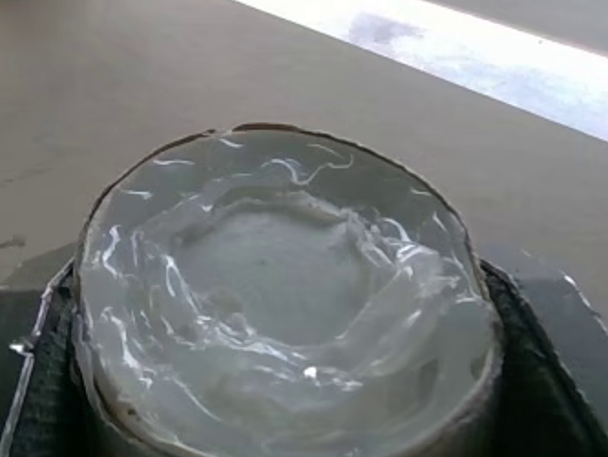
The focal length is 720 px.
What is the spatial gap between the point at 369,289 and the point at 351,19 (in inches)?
10.95

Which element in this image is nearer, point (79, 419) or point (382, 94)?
point (79, 419)

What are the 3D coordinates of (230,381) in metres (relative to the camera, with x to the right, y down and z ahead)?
(-0.007, 0.015, 0.072)

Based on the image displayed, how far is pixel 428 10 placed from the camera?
346 millimetres

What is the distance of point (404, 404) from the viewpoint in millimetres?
71

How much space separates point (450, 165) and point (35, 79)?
0.180m

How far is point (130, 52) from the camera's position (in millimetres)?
324

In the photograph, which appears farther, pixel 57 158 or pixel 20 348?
pixel 57 158

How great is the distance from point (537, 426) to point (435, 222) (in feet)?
0.085

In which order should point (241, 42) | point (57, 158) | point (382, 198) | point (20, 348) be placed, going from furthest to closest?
point (241, 42) → point (57, 158) → point (382, 198) → point (20, 348)

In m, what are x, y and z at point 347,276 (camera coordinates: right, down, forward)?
(0.005, 0.005, 0.083)

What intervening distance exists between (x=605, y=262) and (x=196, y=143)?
0.150m

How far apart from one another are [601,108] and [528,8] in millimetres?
90

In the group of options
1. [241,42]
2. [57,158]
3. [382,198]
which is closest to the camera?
[382,198]

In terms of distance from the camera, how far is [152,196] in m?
0.089

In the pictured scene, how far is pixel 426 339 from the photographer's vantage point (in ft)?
0.251

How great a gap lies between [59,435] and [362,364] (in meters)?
0.031

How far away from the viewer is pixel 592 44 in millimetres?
312

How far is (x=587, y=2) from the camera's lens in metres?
0.345

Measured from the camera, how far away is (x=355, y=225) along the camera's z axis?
89 mm

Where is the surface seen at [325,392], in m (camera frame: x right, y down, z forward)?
(0.002, 0.016, 0.072)

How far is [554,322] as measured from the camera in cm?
7.6

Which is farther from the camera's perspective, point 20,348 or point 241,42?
point 241,42
